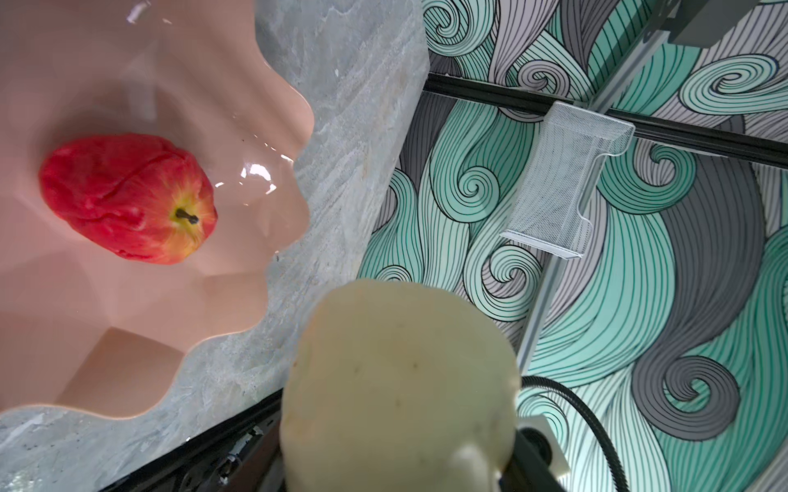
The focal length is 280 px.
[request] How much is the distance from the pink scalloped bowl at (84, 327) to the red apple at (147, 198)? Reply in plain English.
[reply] The distance of the pink scalloped bowl at (84, 327) from the red apple at (147, 198) is about 9.7 cm.
